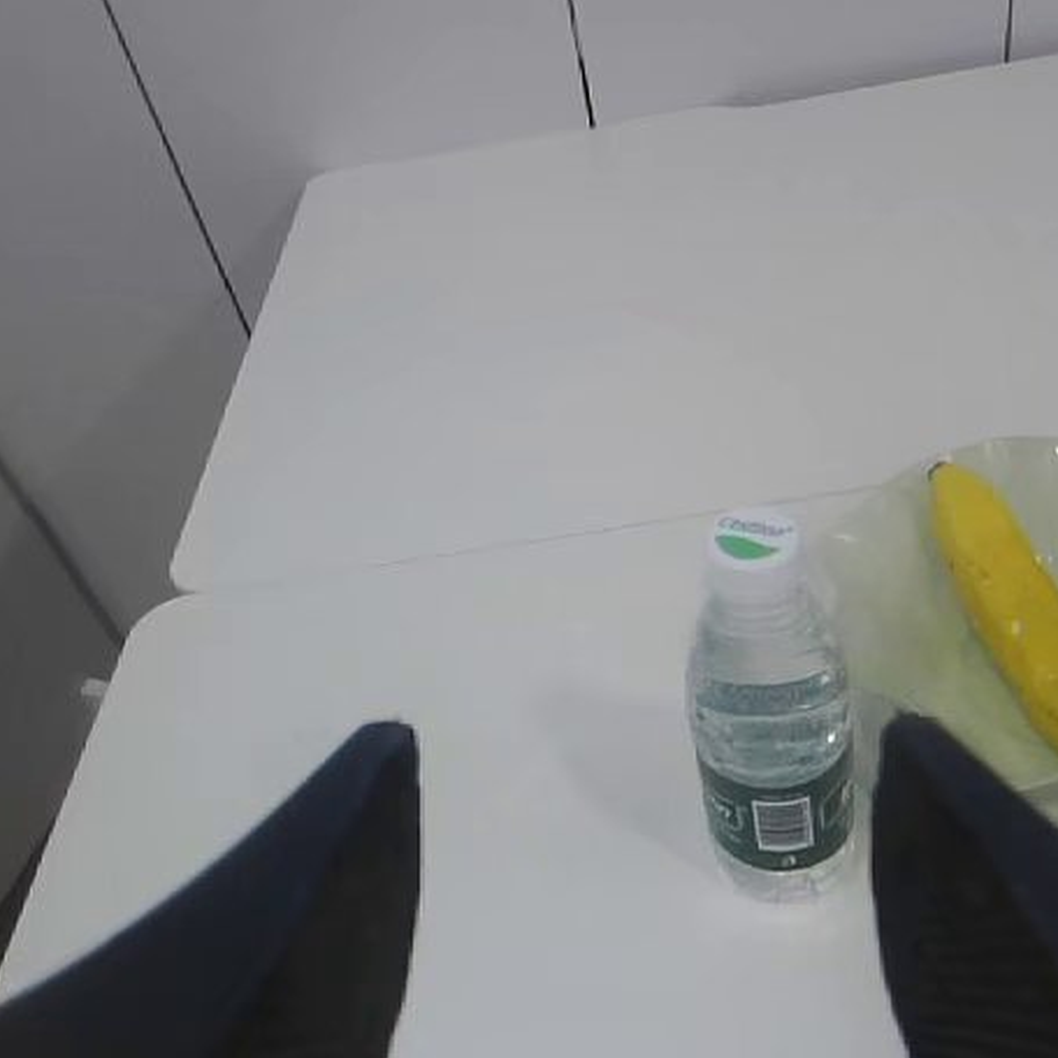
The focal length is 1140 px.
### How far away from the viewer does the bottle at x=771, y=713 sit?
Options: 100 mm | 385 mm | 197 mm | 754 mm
385 mm

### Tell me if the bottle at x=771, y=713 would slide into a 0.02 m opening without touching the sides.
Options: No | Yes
No

